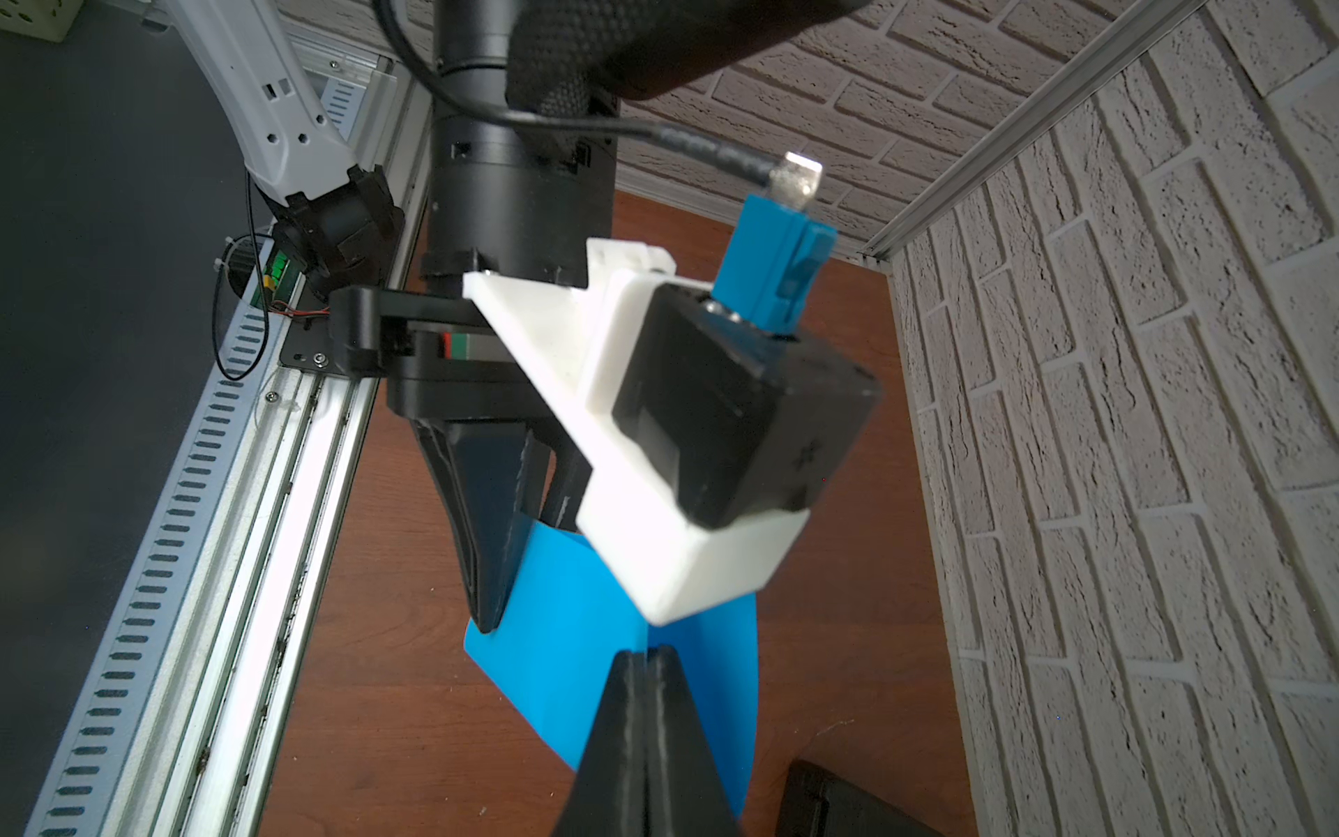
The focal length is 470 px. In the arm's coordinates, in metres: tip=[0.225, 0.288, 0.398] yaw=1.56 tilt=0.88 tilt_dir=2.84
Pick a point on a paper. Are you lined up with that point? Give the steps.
Paper: pixel (564, 651)
Where the gripper would land, going straight down: (606, 660)
Error right in the image ~ -0.009 m
Error up in the image ~ 0.001 m
Image right, in the arm's axes = (cos(yaw), sin(yaw)) = (cos(1.56), sin(1.56)) = (0.011, 1.000)
Image up, in the arm's axes = (-sin(yaw), cos(yaw)) = (-1.000, 0.011)
Move = error right * image right + error up * image up = -0.009 * (0.011, 1.000) + 0.001 * (-1.000, 0.011) = (-0.001, -0.009) m
Target = tip + move = (0.225, 0.288) + (-0.001, -0.009) = (0.224, 0.279) m
Distance to move = sqrt((-0.001)**2 + (-0.009)**2) = 0.009 m
Lined up (within 0.02 m)? 0.009 < 0.02, so yes
